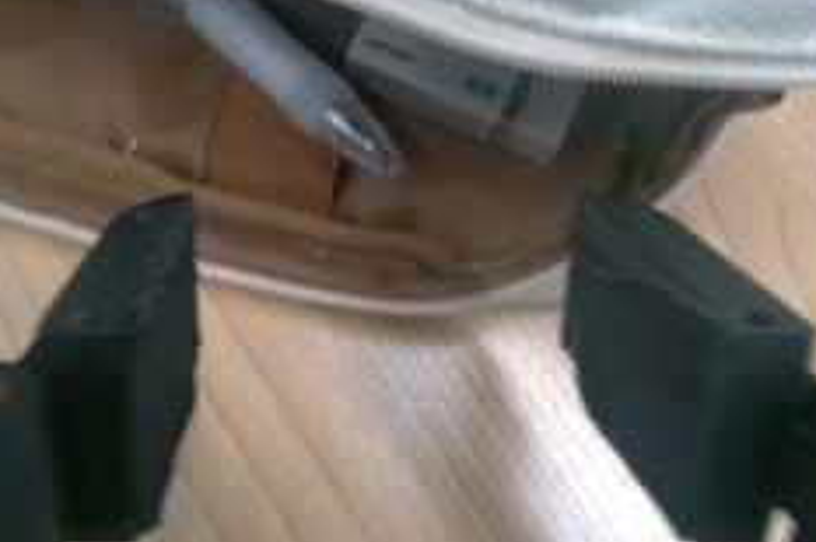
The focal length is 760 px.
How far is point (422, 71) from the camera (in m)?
0.142
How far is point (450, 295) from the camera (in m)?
0.137
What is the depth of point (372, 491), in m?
0.132
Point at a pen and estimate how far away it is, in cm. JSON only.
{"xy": [316, 96], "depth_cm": 14.1}
